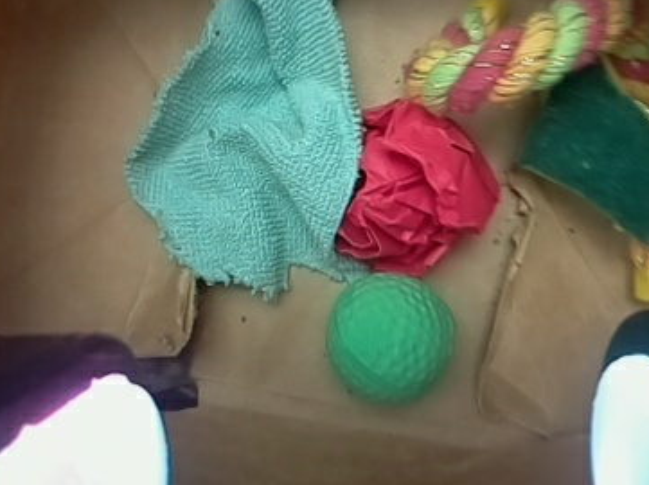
To touch the dark green sponge and then the green ball, should the gripper travel to the left or right? Left
After rotating the image a quarter turn to the left, would the green ball sit above or below the dark green sponge? Below
After mirroring the image top-to-bottom, which would appear higher, the green ball or the dark green sponge? The green ball
